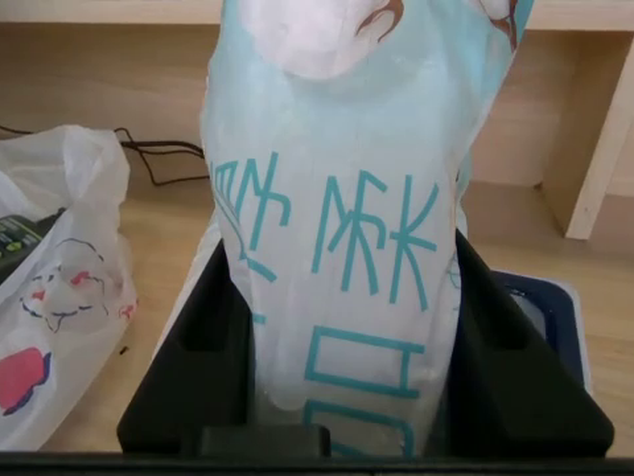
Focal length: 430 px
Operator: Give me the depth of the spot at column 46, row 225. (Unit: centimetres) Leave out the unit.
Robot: 30
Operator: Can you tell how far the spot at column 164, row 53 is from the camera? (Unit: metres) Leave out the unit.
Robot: 0.46
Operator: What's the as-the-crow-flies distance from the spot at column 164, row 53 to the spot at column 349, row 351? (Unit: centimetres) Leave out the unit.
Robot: 47
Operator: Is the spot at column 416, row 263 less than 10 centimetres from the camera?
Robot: Yes
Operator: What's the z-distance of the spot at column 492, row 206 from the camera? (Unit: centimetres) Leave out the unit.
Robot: 40
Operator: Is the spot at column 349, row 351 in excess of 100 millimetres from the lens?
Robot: No
